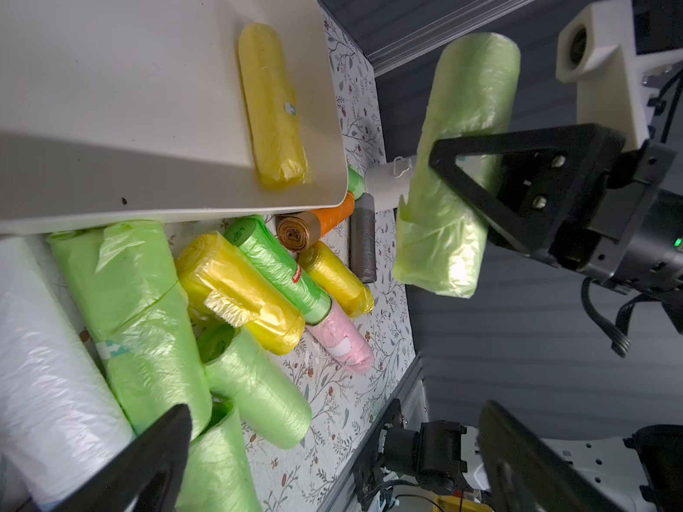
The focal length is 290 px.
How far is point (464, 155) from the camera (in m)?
0.163
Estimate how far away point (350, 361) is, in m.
0.393
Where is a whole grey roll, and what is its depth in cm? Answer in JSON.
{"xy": [363, 219], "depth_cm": 49.9}
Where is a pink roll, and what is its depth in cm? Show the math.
Location: (334, 332)
Edges: (330, 354), (356, 329)
Apparent size = √((356 − 330)² + (354 − 329)²) = 36 px
Real size ≈ 4.5 cm
Distance = focal length × real size ÷ apparent size = 290 × 4.5 ÷ 36 = 36.2 cm
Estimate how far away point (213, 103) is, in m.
0.287
